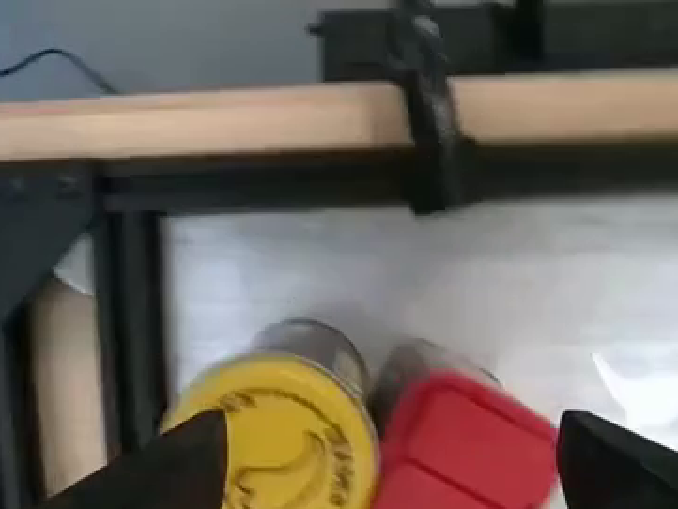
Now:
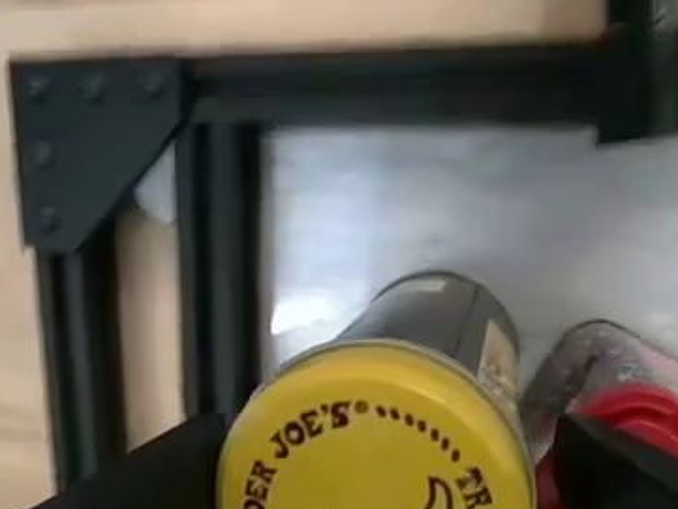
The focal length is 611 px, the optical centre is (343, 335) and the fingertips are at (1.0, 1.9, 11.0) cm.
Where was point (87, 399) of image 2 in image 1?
[9, 459]
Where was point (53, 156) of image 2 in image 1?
out of view
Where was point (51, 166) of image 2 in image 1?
out of view
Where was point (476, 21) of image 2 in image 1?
[320, 133]
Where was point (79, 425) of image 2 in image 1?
[1, 485]
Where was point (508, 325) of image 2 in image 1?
[355, 354]
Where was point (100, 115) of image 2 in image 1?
[23, 209]
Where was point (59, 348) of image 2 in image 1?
out of view
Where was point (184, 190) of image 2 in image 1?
[102, 266]
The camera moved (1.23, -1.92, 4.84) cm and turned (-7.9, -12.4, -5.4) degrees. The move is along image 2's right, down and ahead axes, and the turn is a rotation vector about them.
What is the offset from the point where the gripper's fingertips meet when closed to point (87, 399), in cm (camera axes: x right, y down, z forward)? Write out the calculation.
Same point in image 1: (9, 459)
Lens distortion: small
Without the rotation = (9, 459) rotated by (7.9, 12.4, 5.4) degrees = (163, 343)
Disparity in x = 163 - 87 = 76 px
Pixels from centre = 163 - 343 = -180 px
Depth = (focal length * move right - pixels from centre * move ahead) / disparity = (611 * 1.23 - (-180) * 4.84) / 76 = (751.53 - (-871.2)) / 76 = 1622.73 / 76 = 21.4 cm
Right of the camera = (x - centre x) * depth / focal length = (87 - 343) * 21.4 / 611 = -9.0 cm
Down from the camera = (y - centre y) * depth / focal length = (399 - 335) * 21.4 / 611 = 2.2 cm
Offset = (right, down, depth) - fingertips = (-9.0, 2.2, 21.4) - (1.0, 1.9, 11.0) = (-10.0, 0.3, 10.4) cm
Between the fingers? no
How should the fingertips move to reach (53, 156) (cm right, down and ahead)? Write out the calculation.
Same point in image 1: out of view, so can't triangulate
Depth: about 19.3 cm
Right of the camera = (x - centre x) * depth / focal length = (53 - 343) * 19.3 / 611 = -9.2 cm
Down from the camera = (y - centre y) * depth / focal length = (156 - 335) * 19.3 / 611 = -5.7 cm
Offset = (right, down, depth) - fingertips = (-9.2, -5.7, 19.3) - (1.0, 1.9, 11.0) = (-10.2, -7.6, 8.3) cm
Between the fingers? no
